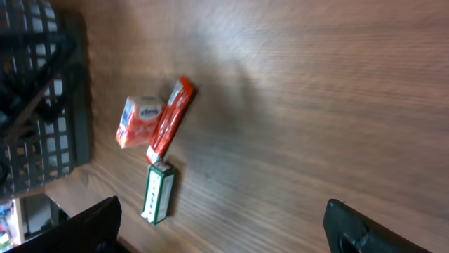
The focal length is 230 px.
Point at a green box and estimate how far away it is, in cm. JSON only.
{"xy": [161, 171], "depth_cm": 32.1}
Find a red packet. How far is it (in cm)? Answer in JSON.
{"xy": [181, 97], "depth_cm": 29.7}
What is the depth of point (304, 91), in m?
0.21
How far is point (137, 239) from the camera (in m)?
0.43
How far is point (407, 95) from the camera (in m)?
0.17
